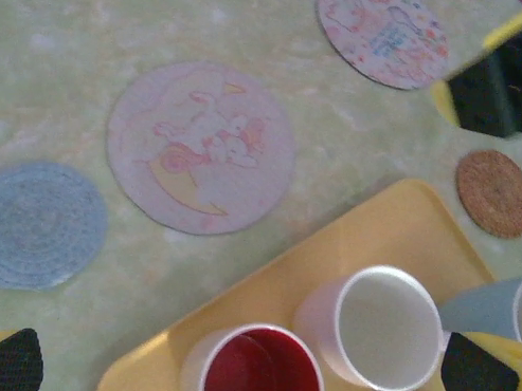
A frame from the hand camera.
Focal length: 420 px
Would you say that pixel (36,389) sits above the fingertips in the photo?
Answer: No
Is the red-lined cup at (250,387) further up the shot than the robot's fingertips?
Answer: No
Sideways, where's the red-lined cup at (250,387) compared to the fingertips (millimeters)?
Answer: 8 mm right
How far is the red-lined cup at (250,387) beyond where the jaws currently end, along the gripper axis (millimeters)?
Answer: Around 144 mm
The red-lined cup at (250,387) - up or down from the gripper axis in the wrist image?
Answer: Down
